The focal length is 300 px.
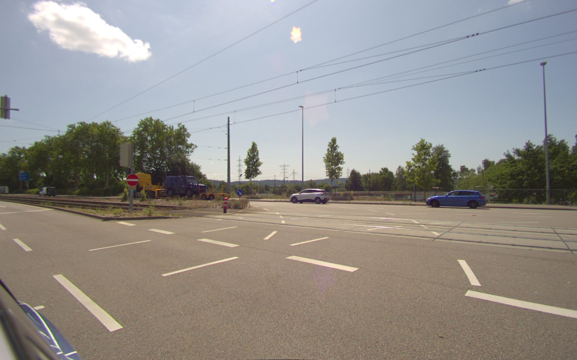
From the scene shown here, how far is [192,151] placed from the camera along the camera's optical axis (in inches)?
2289

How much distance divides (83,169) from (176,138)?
33.3 metres

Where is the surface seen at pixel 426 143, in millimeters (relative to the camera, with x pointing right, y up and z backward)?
(15668, 3761, -33022)

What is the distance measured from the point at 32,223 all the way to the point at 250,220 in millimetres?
9510

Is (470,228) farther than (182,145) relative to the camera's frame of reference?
No

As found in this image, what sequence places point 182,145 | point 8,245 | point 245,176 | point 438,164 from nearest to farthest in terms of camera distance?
point 8,245 < point 438,164 < point 245,176 < point 182,145

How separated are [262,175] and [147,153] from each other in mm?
25028

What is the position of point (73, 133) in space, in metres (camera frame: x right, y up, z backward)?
(-50.18, 10.56, -71.52)

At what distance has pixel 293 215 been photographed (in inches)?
616

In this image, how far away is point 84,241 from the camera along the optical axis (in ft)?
27.6

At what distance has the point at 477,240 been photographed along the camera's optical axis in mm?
7571

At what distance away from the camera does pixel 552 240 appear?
7623 mm

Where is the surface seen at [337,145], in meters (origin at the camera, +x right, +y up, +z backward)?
(7.01, 4.20, -39.23)

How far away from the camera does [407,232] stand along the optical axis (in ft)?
29.8

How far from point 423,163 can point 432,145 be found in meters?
2.13

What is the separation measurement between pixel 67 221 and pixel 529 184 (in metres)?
56.8

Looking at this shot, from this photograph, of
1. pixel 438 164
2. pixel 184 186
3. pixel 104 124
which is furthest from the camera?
pixel 104 124

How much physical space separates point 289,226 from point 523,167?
5065 centimetres

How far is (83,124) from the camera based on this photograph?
69043 millimetres

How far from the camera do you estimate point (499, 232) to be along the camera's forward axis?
8.79 meters

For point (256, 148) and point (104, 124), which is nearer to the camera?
point (256, 148)

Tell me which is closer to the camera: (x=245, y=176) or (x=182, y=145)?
(x=245, y=176)

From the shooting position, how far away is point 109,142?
66.4 metres
